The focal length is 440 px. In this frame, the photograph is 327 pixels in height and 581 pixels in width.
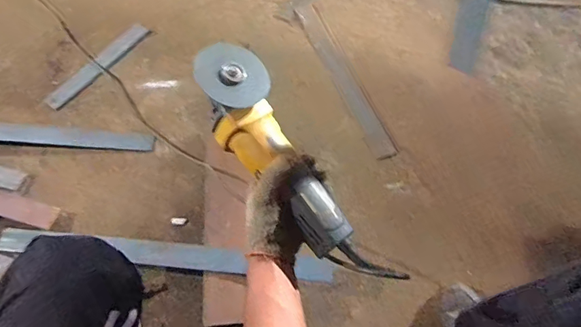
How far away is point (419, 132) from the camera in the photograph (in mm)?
1023

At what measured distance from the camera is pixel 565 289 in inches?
19.73

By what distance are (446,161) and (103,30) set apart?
37.44 inches

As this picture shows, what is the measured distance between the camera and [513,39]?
3.717 ft

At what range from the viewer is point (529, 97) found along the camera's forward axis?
106.6 centimetres

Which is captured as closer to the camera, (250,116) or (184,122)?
(250,116)

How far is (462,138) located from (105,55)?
902 millimetres

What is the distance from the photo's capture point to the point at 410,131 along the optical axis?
102.2 cm

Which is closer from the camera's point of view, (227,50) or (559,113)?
(227,50)

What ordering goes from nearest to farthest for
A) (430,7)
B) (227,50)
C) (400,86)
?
(227,50) < (400,86) < (430,7)

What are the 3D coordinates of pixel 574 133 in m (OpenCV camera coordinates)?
(0.649, -0.069, 1.008)

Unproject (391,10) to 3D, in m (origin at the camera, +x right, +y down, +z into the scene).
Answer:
(0.274, -0.415, 1.191)

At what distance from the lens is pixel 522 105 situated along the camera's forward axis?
1.060 m

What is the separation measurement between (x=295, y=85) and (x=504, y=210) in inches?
21.58

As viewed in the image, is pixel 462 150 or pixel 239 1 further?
pixel 239 1

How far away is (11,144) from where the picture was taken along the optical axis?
99.5 cm

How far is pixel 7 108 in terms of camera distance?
1034 mm

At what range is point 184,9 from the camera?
3.988 feet

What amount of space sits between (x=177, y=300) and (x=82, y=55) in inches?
27.57

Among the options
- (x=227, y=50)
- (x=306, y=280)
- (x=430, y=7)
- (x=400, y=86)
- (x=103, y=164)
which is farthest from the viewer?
(x=430, y=7)

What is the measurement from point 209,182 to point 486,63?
2.495 ft

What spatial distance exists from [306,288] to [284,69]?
0.534m

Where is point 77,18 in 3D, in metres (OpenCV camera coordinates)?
(-0.581, -0.395, 1.187)
